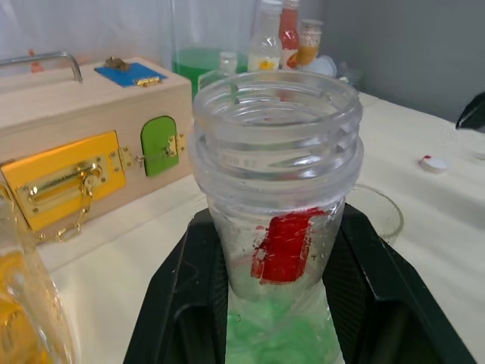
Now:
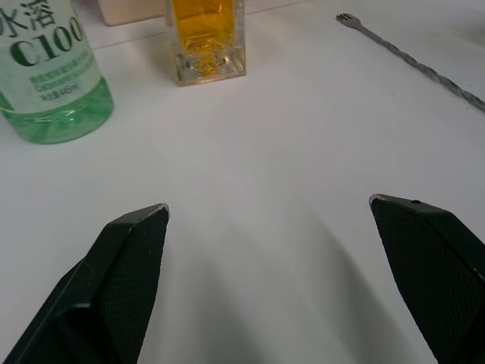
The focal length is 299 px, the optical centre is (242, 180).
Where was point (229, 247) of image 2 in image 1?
out of view
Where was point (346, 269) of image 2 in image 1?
out of view
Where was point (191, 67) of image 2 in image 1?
out of view
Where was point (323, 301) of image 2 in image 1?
out of view
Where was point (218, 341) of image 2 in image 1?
out of view
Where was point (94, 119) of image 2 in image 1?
out of view
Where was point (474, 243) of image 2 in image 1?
on the gripper
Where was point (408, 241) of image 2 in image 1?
on the gripper
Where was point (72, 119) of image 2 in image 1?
out of view
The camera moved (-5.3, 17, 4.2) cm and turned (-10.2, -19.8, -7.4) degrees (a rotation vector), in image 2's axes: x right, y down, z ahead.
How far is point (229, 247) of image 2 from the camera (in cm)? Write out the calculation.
Match in image 1: out of view, so can't triangulate
Estimated depth ≈ 13.6 cm
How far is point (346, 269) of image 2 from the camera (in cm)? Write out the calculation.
Match in image 1: out of view, so can't triangulate
Estimated depth ≈ 12.5 cm
